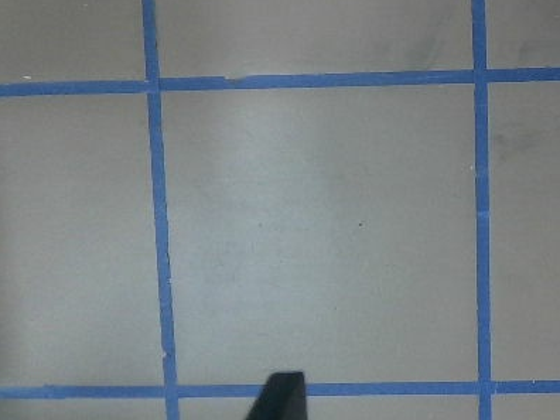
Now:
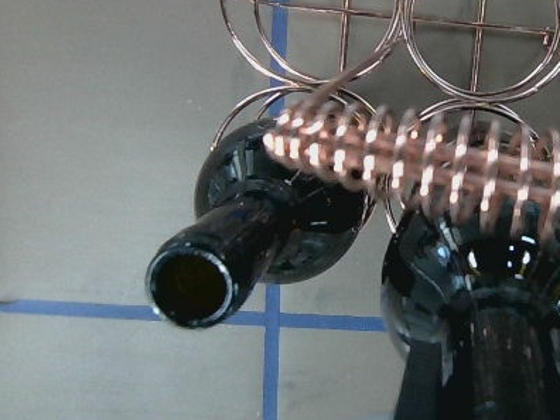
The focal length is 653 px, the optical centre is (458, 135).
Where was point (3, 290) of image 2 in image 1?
[232, 70]
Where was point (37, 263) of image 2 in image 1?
[262, 41]
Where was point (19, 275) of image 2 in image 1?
[246, 54]
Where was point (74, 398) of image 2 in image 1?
[301, 167]
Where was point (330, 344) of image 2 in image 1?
[535, 96]
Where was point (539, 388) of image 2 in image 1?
on the gripper
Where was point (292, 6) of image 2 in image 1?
out of view
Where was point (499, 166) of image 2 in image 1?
out of view
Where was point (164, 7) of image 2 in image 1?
out of view
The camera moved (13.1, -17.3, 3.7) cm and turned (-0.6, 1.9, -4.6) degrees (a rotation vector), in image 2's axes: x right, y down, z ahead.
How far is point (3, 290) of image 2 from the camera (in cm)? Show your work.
Match in image 1: (232, 70)
Lens distortion: small
Corrected for the turn = (232, 70) rotated by (0.6, -1.9, 4.6) degrees = (214, 43)
Disparity in y = 43 - 290 = -247 px
Pixels from centre = 43 - 135 = -92 px
Depth = (focal length * move down - pixels from centre * move ahead) / disparity = (653 * (-17.3) - (-92) * 3.7) / (-247) = (-11296.9 - (-340.4)) / (-247) = -10956.5 / (-247) = 44.4 cm
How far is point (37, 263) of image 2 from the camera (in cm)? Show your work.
Match in image 1: (262, 41)
Lens distortion: small
Corrected for the turn = (262, 41) rotated by (0.6, -1.9, 4.6) degrees = (246, 17)
Disparity in y = 17 - 263 = -246 px
Pixels from centre = 17 - 135 = -118 px
Depth = (focal length * move down - pixels from centre * move ahead) / disparity = (653 * (-17.3) - (-118) * 3.7) / (-246) = (-11296.9 - (-436.6)) / (-246) = -10860.3 / (-246) = 44.1 cm
